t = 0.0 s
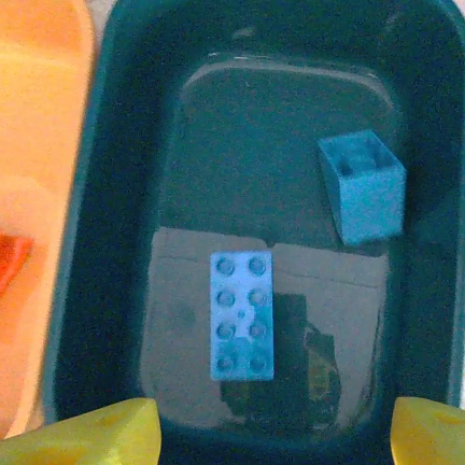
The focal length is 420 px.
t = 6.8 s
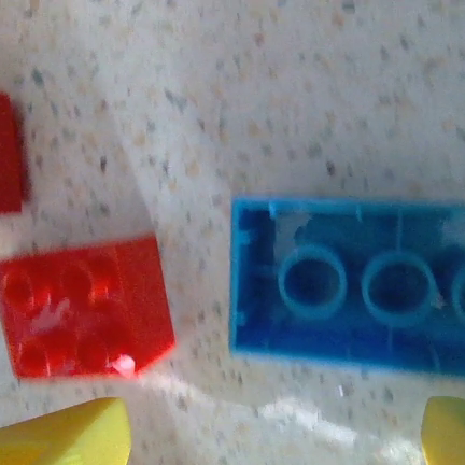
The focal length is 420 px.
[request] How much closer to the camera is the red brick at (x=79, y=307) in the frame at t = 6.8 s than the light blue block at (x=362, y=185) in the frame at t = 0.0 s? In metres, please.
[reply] 0.11
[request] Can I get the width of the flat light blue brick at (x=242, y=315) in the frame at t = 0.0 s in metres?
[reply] 0.03
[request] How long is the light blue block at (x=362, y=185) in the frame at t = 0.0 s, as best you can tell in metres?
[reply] 0.06
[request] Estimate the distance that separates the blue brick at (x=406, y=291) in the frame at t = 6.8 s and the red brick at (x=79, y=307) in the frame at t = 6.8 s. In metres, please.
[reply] 0.07
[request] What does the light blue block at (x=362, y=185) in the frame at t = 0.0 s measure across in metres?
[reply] 0.04
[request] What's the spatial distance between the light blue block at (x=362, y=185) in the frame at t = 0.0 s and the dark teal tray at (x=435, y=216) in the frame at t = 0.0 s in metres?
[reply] 0.04
